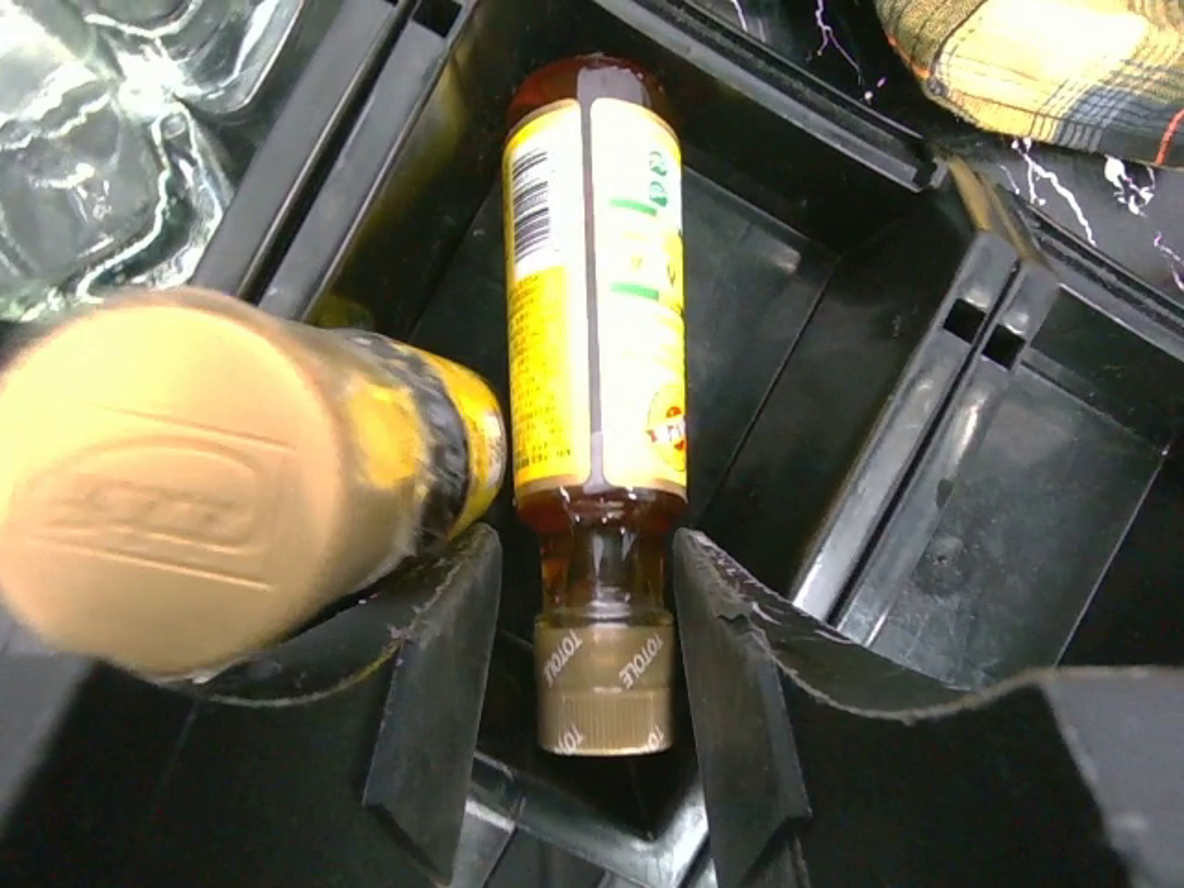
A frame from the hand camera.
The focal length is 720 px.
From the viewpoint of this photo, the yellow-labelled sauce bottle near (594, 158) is 6 inches away.
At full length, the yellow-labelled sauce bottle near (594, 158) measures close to 6 inches.
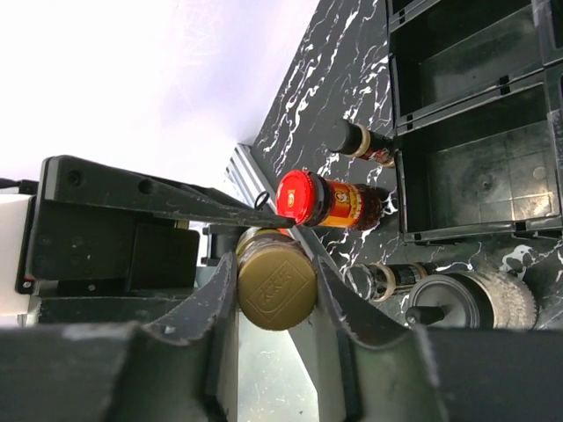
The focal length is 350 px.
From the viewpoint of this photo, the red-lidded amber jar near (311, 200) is 15 inches away.
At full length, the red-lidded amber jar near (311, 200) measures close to 6 inches.
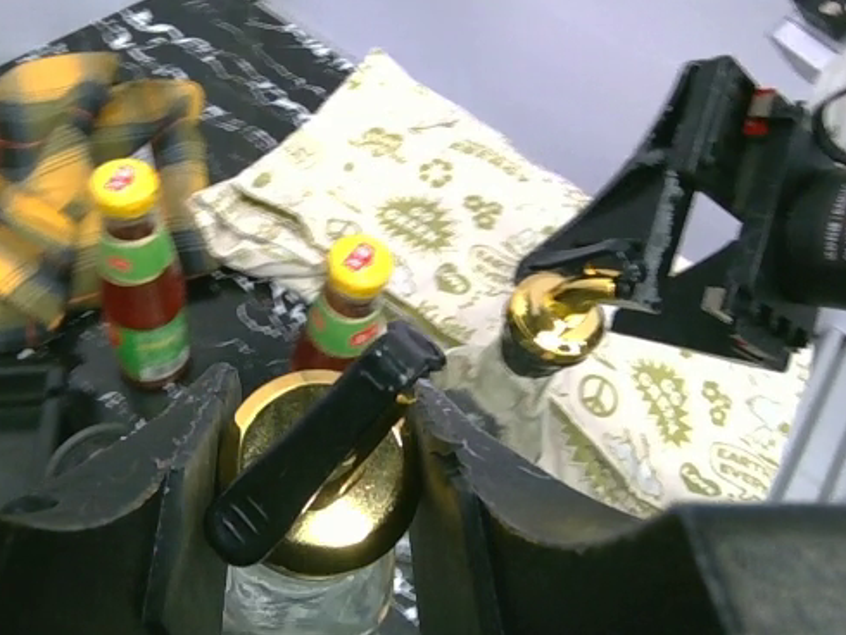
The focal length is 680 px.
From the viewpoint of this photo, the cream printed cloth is 19 inches away.
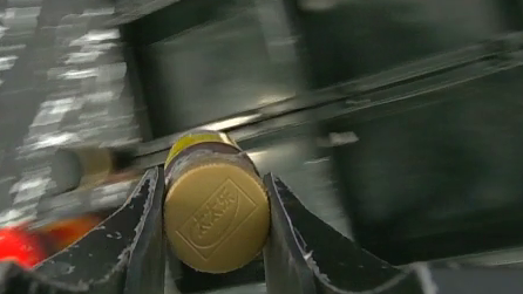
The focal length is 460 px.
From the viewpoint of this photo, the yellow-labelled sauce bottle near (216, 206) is 5 inches away.
